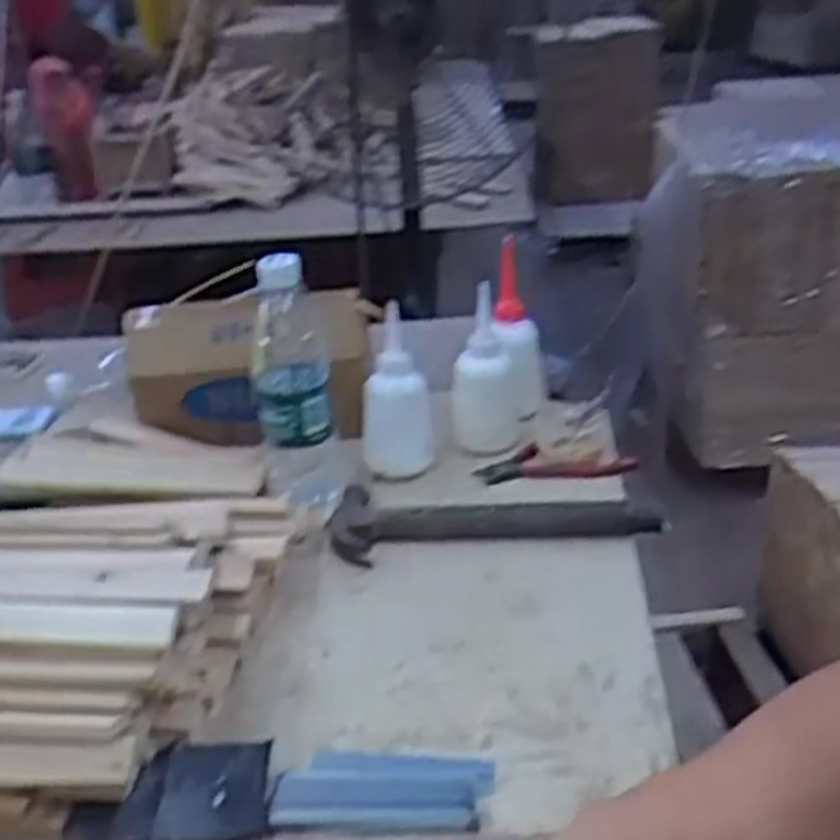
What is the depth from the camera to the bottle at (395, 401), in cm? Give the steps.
Opposite edges: (390, 301), (403, 481)
True span parallel to the image plane ~ 16.5 cm
Span in the image = sqrt((403 - 390)**2 + (481 - 301)**2) = 180 px
Focal length ~ 1030 px
Distance = focal length * true span / span in the image = 1030 * 16.5 / 180 = 94.4 cm
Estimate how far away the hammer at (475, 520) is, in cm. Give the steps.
Opposite edges: (333, 512), (661, 531)
True span parallel to the image plane ~ 27.8 cm
Span in the image = sqrt((661 - 333)**2 + (531 - 512)**2) = 329 px
Distance = focal length * true span / span in the image = 1030 * 27.8 / 329 = 87.0 cm
